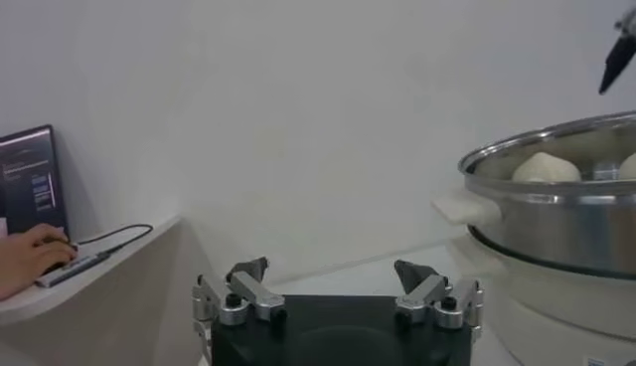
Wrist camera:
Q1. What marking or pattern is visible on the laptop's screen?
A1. Lines of small text on a dark background.

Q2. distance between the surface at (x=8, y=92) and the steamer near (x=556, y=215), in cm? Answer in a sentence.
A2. My estimate is 96.9 cm.

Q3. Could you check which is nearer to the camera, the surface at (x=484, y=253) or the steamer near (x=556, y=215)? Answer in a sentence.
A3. It's the steamer near (x=556, y=215).

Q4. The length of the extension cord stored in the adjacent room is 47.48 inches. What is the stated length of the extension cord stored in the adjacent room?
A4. The stated length of the extension cord is 47.48 inches.

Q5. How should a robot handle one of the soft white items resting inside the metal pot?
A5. It should be grasped gently from the sides with light pressure so that it is not crushed or torn.

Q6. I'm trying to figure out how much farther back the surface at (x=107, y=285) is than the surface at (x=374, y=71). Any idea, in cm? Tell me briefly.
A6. By about 12.3 cm.

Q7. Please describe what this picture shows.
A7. The picture shows a robotic gripper at the bottom edge facing a white wall, with a steamer holding white buns on the right and a person's hand beside a laptop on a shelf on the left.

